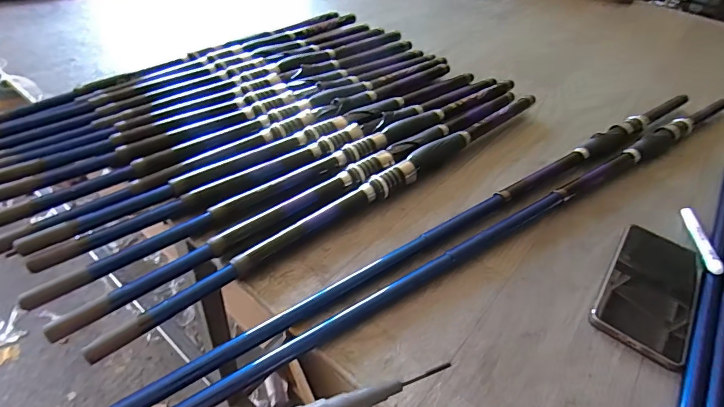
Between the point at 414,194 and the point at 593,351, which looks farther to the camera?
the point at 414,194

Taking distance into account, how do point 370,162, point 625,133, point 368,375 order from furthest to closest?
point 625,133 → point 370,162 → point 368,375

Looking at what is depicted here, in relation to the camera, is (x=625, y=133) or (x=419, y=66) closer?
(x=625, y=133)

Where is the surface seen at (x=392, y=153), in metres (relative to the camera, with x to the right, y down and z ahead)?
(0.037, -0.062, 0.506)

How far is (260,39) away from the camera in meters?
0.712

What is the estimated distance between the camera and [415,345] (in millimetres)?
341

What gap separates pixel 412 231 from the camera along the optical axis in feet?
1.440

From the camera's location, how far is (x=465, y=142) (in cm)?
54.2

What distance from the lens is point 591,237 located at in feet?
1.518

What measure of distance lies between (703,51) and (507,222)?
0.958m

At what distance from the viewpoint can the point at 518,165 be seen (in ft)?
1.804

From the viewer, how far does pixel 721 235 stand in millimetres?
475

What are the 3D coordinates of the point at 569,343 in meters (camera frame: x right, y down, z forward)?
(0.179, 0.121, 0.358)

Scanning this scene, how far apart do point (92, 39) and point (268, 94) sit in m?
0.393

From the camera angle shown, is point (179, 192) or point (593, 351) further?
point (179, 192)

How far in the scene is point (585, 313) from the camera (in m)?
0.379

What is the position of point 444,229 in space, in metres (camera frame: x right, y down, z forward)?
(0.086, 0.027, 0.431)

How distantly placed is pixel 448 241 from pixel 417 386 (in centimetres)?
15.1

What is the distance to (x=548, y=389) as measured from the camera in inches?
12.74

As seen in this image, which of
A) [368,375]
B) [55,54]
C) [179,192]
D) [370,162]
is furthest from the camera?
[55,54]

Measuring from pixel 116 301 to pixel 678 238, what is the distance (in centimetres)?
57.3

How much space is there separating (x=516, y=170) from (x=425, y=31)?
0.479 metres

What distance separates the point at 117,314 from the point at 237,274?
1.062 m
